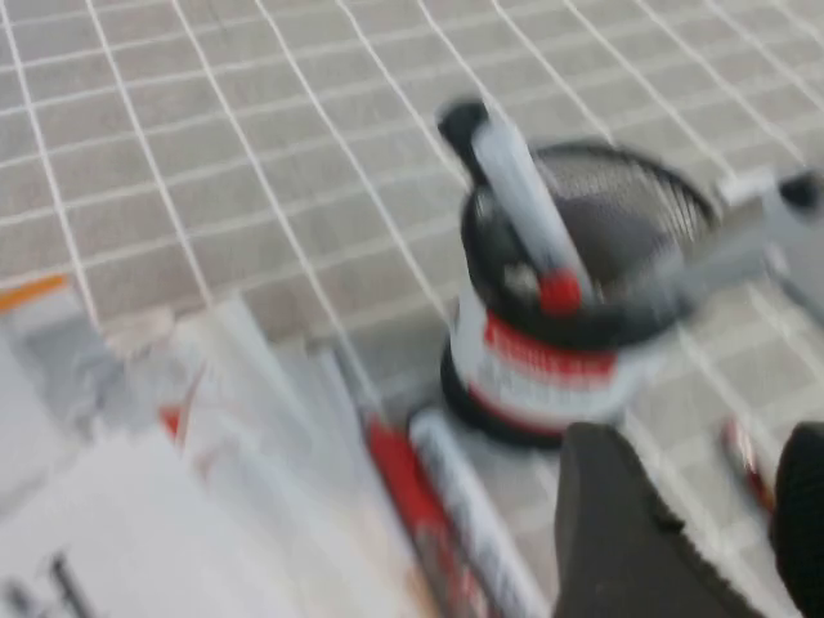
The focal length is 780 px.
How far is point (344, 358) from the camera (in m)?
0.340
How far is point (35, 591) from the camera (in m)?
0.223
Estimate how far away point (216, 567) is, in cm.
23.1
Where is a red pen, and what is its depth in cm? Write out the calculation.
Location: (458, 592)
Edges: (408, 533), (445, 514)
Span in pixels = √((445 − 408)² + (533 − 514)²) = 42 px
Physical span ≈ 1.5 cm
Distance from the camera = focal length × physical span / span in pixels = 780 × 1.5 / 42 = 27.9 cm
